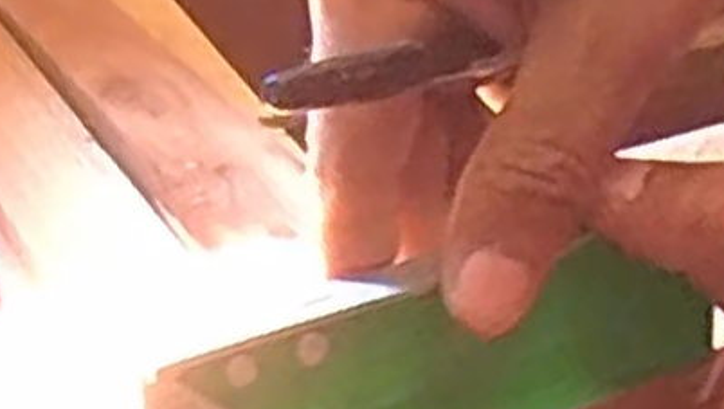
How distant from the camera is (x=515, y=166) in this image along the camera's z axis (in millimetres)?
243

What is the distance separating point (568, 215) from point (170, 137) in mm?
635

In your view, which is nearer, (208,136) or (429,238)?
(429,238)

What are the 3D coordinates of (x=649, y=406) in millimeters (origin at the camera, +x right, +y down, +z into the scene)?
(61, 43, 292)

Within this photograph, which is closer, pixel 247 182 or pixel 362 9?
pixel 362 9

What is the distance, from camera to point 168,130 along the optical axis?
0.869m

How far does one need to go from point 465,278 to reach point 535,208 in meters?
0.018

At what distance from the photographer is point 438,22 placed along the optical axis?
245mm

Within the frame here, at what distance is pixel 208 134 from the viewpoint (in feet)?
2.856

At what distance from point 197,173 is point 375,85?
586mm

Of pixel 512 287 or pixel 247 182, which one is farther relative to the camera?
pixel 247 182

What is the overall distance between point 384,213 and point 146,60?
2.377 ft

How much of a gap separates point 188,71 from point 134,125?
0.092 metres

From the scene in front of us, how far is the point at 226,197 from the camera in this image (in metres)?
0.797

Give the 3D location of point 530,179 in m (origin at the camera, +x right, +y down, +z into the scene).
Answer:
(0.030, -0.005, 0.243)

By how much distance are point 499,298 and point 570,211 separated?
0.020m

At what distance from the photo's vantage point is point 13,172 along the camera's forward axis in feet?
2.665

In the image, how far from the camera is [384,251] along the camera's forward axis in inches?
10.26

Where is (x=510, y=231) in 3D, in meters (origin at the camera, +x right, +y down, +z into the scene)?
(0.027, 0.005, 0.246)

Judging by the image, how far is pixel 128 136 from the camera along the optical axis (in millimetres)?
867

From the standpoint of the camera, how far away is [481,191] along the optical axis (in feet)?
0.806
